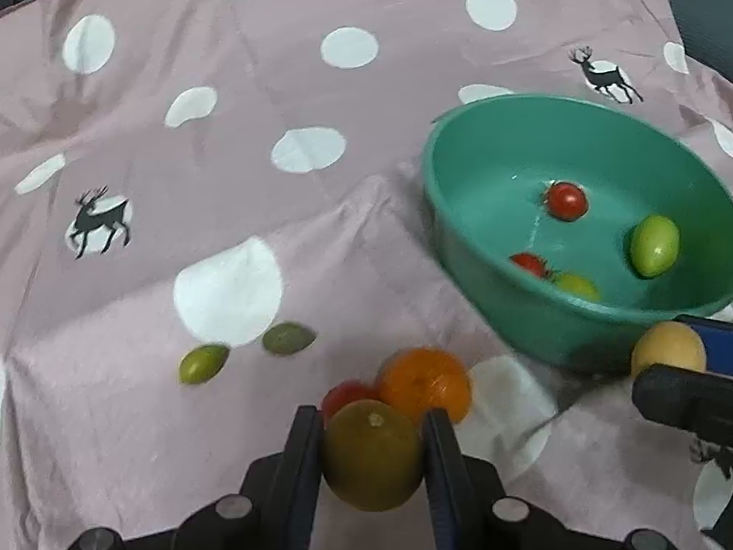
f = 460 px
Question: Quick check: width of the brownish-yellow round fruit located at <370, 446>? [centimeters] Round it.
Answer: 2

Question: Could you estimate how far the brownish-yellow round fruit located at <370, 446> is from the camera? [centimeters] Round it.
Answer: 10

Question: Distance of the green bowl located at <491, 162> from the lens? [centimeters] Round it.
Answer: 32

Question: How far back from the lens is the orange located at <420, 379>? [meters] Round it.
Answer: 0.21

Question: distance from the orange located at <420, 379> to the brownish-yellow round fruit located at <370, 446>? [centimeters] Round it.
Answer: 11

